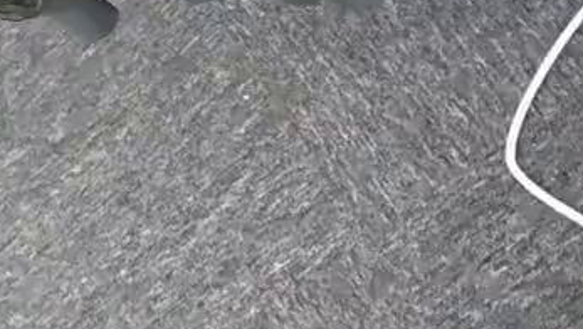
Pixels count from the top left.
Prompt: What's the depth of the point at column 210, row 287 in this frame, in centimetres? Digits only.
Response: 67.2

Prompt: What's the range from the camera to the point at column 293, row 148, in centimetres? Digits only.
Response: 67.2

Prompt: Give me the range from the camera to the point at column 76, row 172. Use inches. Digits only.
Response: 29.4

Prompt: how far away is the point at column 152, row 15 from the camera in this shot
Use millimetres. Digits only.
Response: 753

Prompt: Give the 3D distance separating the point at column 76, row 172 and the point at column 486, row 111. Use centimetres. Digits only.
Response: 41.0

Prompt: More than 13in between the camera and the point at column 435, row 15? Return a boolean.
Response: True

